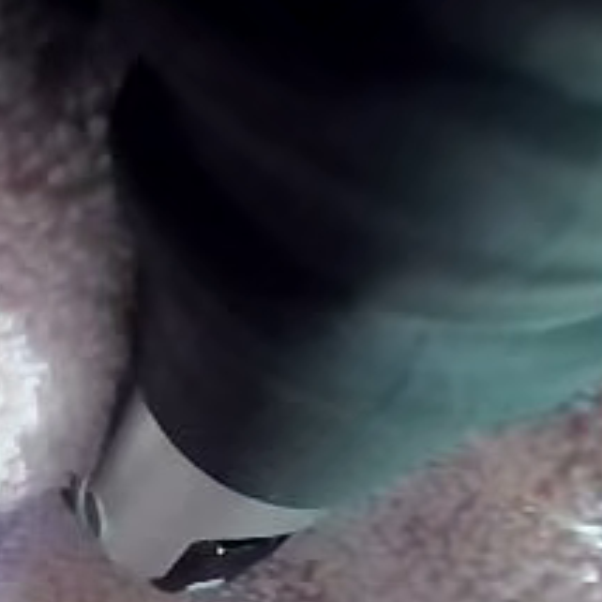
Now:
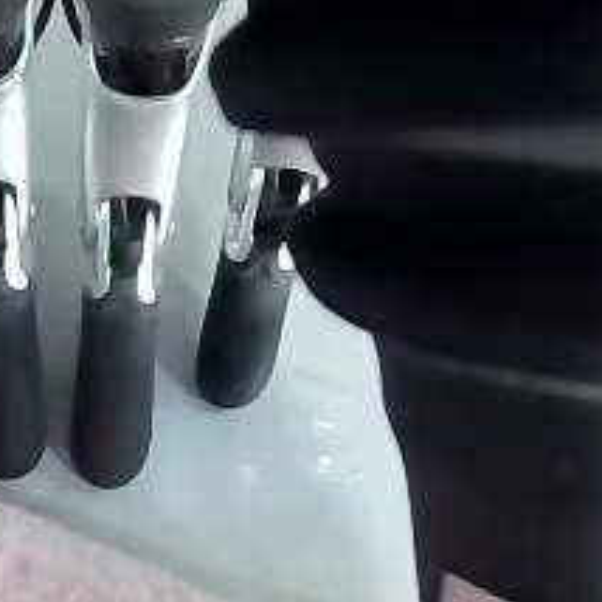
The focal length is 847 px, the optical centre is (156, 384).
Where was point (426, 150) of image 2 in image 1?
on the gripper
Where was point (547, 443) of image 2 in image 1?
on the gripper
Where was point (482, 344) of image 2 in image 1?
on the gripper
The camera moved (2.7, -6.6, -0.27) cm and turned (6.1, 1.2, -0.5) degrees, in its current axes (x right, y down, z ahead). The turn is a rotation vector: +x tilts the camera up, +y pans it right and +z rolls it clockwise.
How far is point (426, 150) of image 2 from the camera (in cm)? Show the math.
Match in image 1: it moves with the camera, so can't triangulate
Estimated depth: about 5.9 cm
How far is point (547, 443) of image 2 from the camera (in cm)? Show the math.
Match in image 1: it moves with the camera, so can't triangulate
Estimated depth: about 6.4 cm
